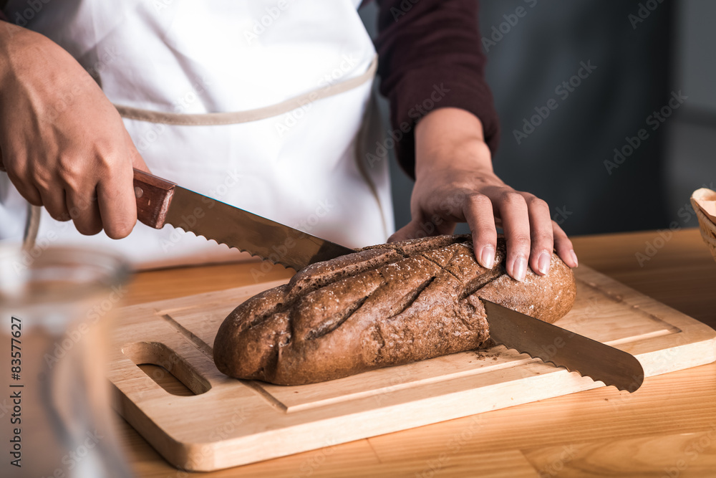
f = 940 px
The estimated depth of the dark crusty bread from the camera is 44.0 cm.
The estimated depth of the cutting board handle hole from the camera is 46.9 cm.
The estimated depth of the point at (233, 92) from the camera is 54.7 cm.
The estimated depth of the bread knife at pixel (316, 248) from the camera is 48.4 cm.
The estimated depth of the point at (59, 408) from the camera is 28.0 cm.
